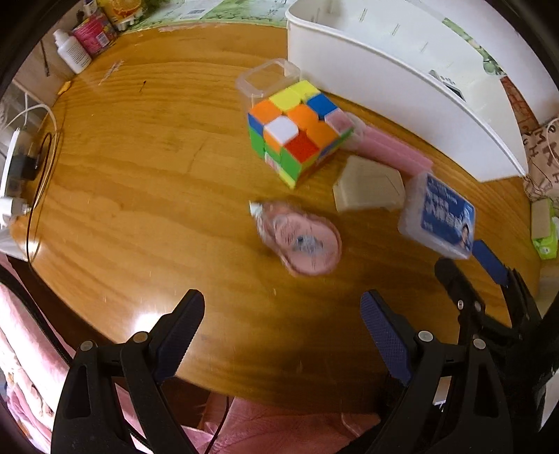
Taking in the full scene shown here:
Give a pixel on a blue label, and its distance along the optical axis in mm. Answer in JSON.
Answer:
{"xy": [442, 217], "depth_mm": 150}

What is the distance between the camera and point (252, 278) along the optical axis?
0.561 ft

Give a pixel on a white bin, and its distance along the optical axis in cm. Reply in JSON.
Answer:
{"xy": [395, 80], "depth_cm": 12.9}

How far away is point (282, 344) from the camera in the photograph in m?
0.17

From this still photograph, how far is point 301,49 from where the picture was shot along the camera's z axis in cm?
13.4

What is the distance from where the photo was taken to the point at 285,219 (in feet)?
0.52

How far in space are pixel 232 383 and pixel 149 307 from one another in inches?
4.11

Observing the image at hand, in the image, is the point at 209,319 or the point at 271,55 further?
the point at 271,55

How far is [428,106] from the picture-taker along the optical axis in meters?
0.14

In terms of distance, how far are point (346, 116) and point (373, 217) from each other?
0.305 ft

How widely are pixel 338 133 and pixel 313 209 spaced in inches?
2.72

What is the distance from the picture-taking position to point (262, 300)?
170mm

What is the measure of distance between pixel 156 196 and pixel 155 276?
0.238 feet

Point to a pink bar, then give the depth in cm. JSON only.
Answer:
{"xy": [391, 152], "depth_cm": 16.5}

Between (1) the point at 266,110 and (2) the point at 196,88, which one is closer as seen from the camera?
(1) the point at 266,110

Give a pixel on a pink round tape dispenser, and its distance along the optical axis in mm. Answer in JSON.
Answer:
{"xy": [300, 238], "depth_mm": 158}

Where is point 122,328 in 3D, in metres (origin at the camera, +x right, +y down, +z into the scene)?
(-0.158, 0.096, 0.158)

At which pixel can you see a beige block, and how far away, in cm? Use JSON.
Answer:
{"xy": [369, 189], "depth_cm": 15.7}

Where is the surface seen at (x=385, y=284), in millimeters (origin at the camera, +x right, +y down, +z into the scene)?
(97, 46, 177)

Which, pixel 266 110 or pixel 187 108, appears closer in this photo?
pixel 266 110

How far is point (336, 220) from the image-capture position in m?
0.18

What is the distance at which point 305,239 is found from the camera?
6.22 inches

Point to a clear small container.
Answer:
(267, 80)
